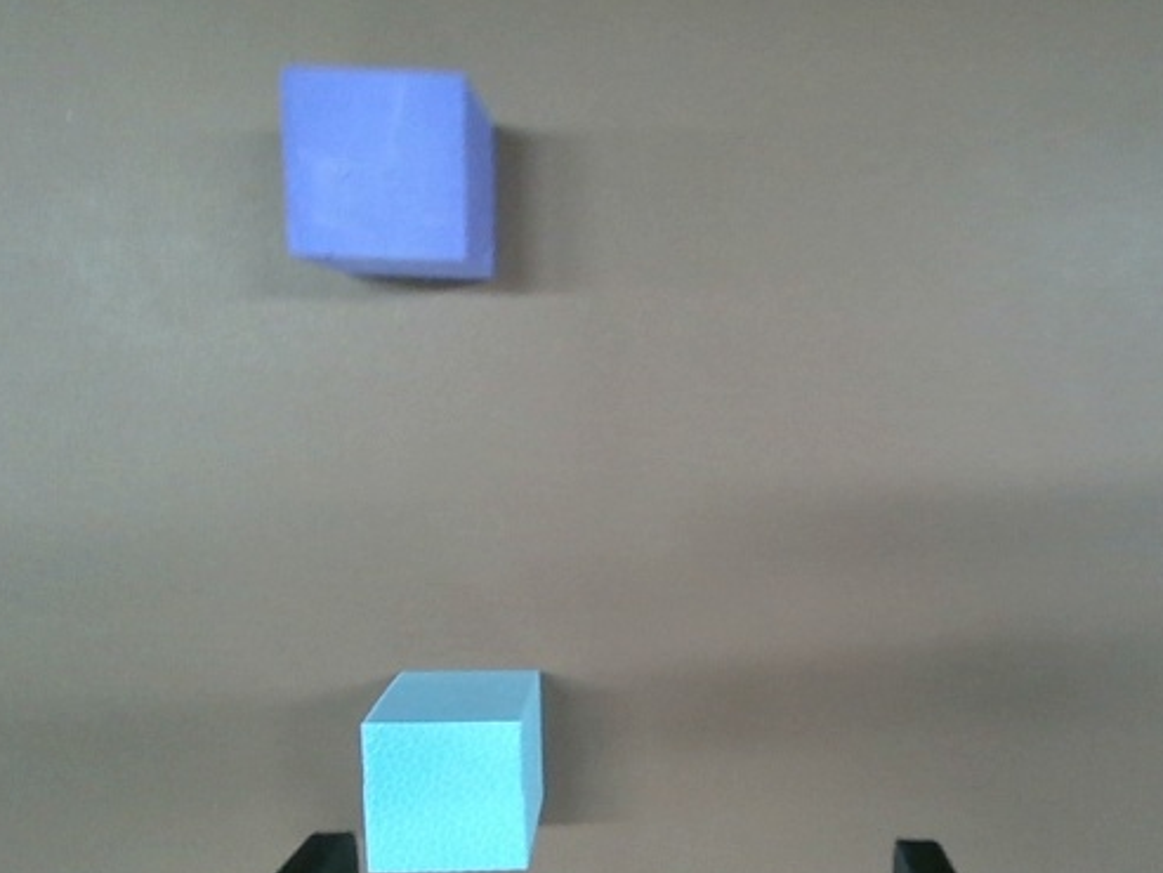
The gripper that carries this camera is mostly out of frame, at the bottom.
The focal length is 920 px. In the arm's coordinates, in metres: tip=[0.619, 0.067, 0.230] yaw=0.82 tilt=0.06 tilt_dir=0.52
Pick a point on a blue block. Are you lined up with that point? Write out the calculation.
Blue block: pixel (388, 145)
Spot straight below the gripper: (634, 595)
Error right in the image ≈ -0.079 m
Error up in the image ≈ 0.168 m
Image right, in the arm's axes = (cos(yaw), sin(yaw)) = (cos(0.82), sin(0.82)) = (0.682, 0.731)
Image up, in the arm's axes = (-sin(yaw), cos(yaw)) = (-0.731, 0.682)
Move = error right × image right + error up × image up = -0.079 × (0.682, 0.731) + 0.168 × (-0.731, 0.682) = (-0.177, 0.057) m
Target = tip + move = (0.619, 0.067) + (-0.177, 0.057) = (0.442, 0.124) m
Distance to move = √((-0.177)² + 0.057²) = 0.186 m
Lined up (within 0.02 m)? 0.186 ≥ 0.02, so no
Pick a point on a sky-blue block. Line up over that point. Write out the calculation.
Sky-blue block: pixel (456, 734)
Spot straight below the gripper: (634, 595)
Error right in the image ≈ -0.067 m
Error up in the image ≈ -0.038 m
Image right, in the arm's axes = (cos(yaw), sin(yaw)) = (cos(0.82), sin(0.82)) = (0.682, 0.731)
Image up, in the arm's axes = (-sin(yaw), cos(yaw)) = (-0.731, 0.682)
Move = error right × image right + error up × image up = -0.067 × (0.682, 0.731) + (-0.038) × (-0.731, 0.682) = (-0.018, -0.075) m
Target = tip + move = (0.619, 0.067) + (-0.018, -0.075) = (0.601, -0.008) m
Distance to move = √((-0.018)² + (-0.075)²) = 0.077 m
Lined up already (within 0.02 m)? 0.077 ≥ 0.02, so no
